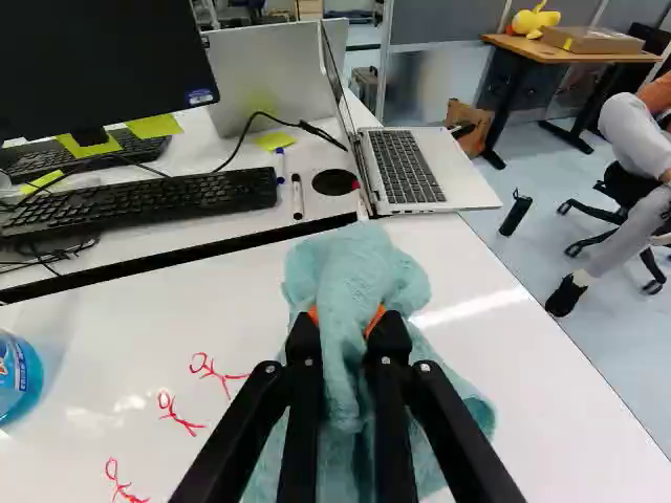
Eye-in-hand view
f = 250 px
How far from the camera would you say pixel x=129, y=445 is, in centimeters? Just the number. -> 23.5
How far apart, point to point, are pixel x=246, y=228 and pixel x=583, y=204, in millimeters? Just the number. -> 1986
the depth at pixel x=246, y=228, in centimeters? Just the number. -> 41.8
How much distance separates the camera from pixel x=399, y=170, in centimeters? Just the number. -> 49.7
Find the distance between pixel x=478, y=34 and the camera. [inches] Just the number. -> 67.1
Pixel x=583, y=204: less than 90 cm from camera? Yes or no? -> No.
